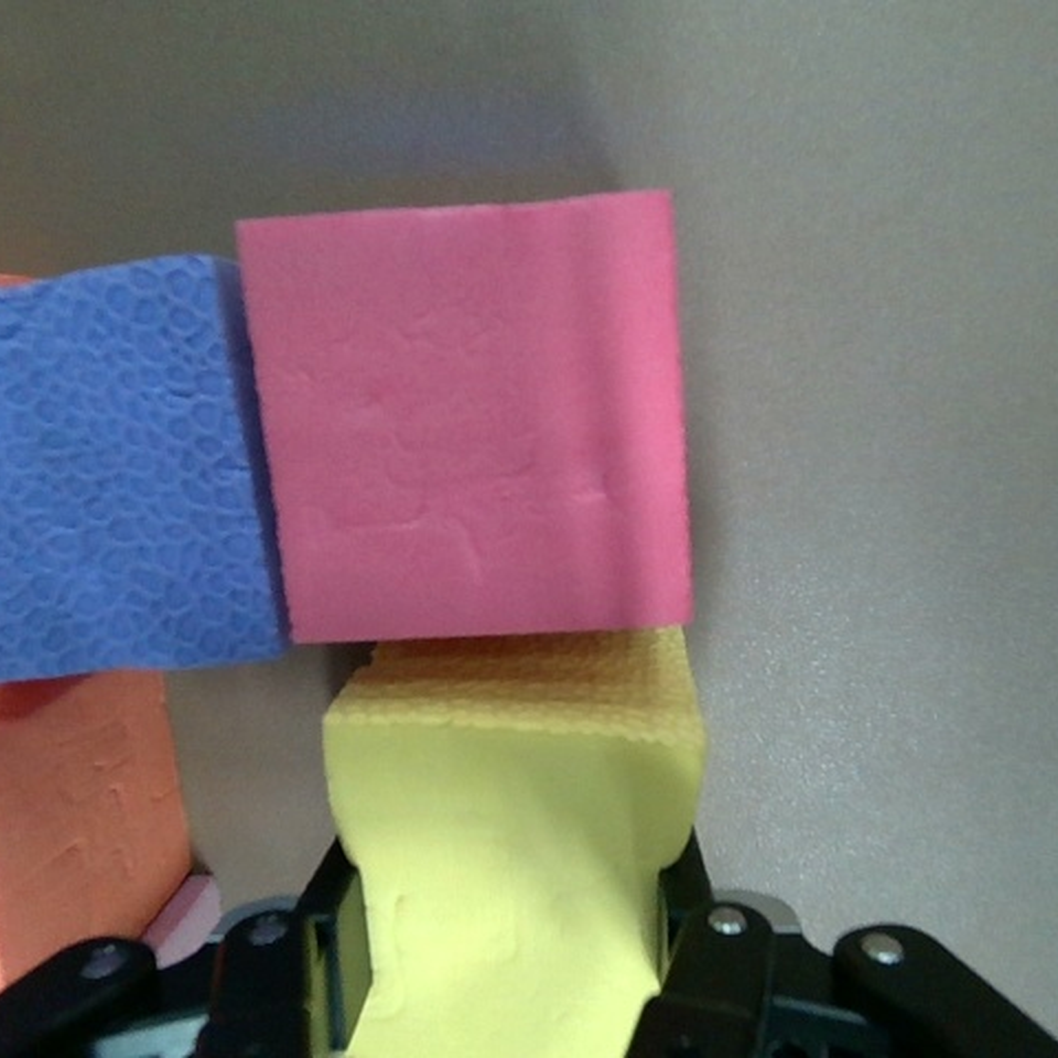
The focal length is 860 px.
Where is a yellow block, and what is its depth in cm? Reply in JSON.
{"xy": [516, 847], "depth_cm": 12.9}
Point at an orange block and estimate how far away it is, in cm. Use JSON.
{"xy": [5, 871], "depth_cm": 13.7}
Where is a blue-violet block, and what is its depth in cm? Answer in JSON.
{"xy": [76, 488], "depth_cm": 12.1}
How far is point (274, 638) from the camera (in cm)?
12.4
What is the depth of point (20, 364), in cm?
11.7
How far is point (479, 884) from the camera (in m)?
0.130
